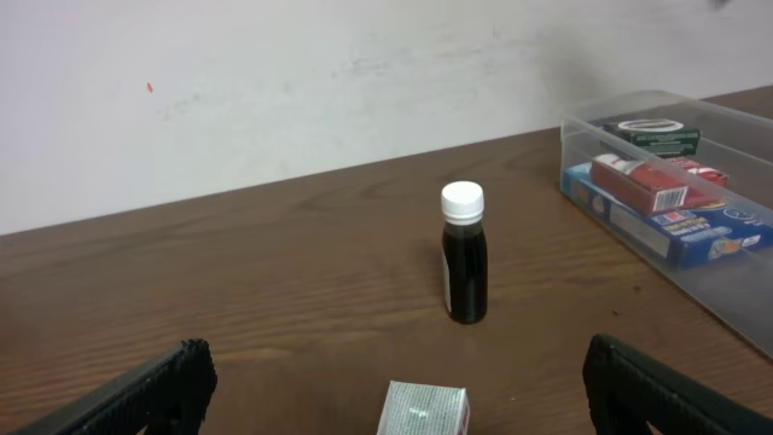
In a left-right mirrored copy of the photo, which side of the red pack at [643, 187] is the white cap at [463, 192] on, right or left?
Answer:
right
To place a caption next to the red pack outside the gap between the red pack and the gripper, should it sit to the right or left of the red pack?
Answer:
right
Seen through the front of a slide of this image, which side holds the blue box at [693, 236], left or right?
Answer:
right
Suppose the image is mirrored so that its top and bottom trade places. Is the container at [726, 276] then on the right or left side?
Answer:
right
